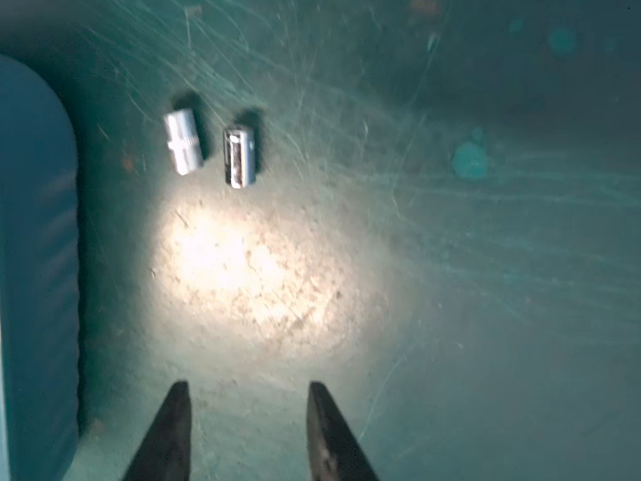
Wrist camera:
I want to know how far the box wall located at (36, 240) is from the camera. 14.3 cm or so.
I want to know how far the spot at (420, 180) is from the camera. 16.7 cm or so.
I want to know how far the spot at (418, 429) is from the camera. 20.3 cm or so.
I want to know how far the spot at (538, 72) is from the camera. 15.2 cm or so.
